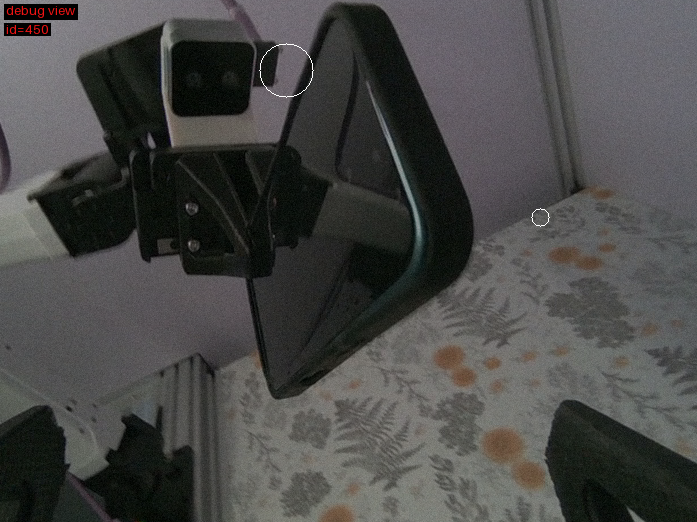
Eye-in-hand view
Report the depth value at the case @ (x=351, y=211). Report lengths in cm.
About 12.6 centimeters

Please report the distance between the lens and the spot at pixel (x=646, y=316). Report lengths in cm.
About 60.4 centimeters

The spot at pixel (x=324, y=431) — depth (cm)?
About 63.1 centimeters

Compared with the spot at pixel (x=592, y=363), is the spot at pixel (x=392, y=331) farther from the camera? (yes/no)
Yes

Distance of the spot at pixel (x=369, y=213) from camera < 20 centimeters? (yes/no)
Yes

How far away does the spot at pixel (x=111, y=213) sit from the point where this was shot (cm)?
About 33.1 centimeters

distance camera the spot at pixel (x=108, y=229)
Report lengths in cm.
About 34.0 centimeters

